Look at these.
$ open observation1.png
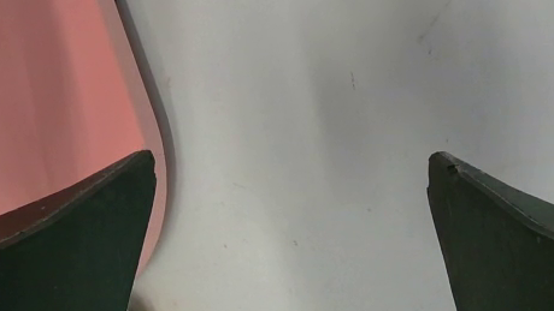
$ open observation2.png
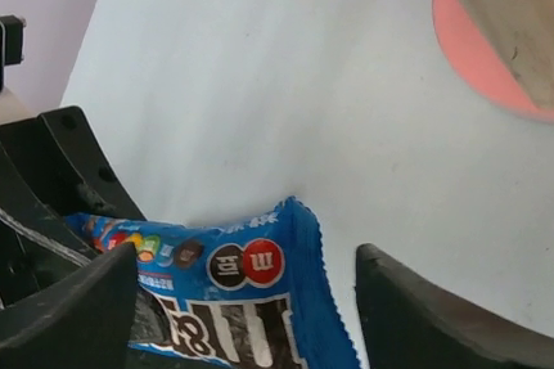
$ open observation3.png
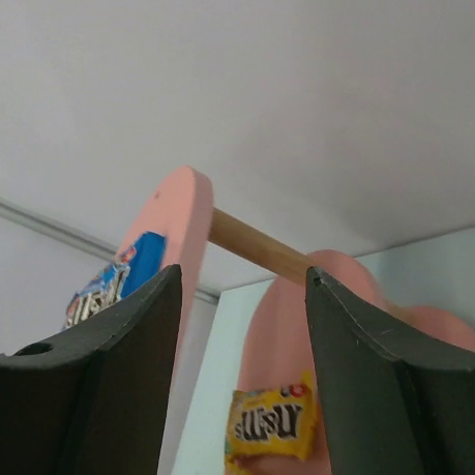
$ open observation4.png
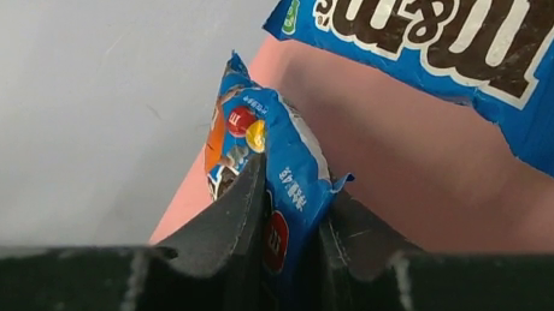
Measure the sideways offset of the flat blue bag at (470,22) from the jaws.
4.4 centimetres to the right

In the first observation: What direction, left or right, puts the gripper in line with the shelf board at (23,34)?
left

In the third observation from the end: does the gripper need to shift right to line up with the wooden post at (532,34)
yes

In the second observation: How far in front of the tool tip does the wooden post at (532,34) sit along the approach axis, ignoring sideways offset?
approximately 9.4 centimetres

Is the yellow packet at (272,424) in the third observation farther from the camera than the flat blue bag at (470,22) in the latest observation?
yes

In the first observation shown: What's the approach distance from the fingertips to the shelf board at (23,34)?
approximately 15.2 centimetres

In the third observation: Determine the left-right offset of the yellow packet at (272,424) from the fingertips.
2.2 centimetres to the right

